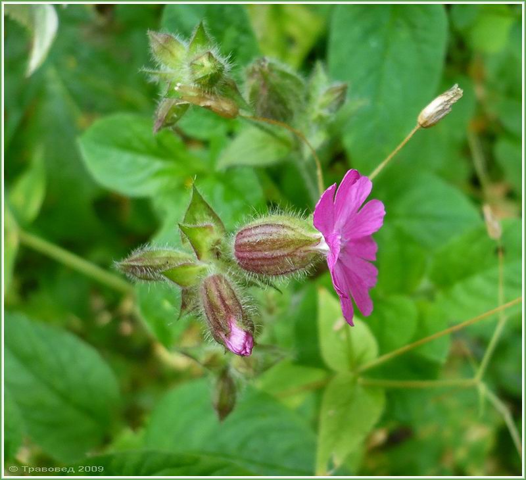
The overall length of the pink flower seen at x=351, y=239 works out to 2 centimeters.
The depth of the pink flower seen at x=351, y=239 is 13 centimeters.
